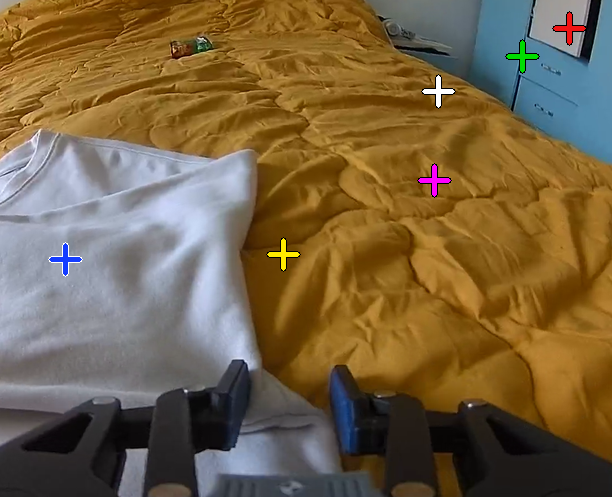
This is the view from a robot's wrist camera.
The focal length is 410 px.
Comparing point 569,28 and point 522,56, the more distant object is point 522,56.
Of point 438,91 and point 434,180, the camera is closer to point 434,180.
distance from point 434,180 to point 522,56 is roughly 1636 millimeters
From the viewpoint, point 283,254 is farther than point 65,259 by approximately 44 millimeters.
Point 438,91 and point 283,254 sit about 445 millimeters from each other.
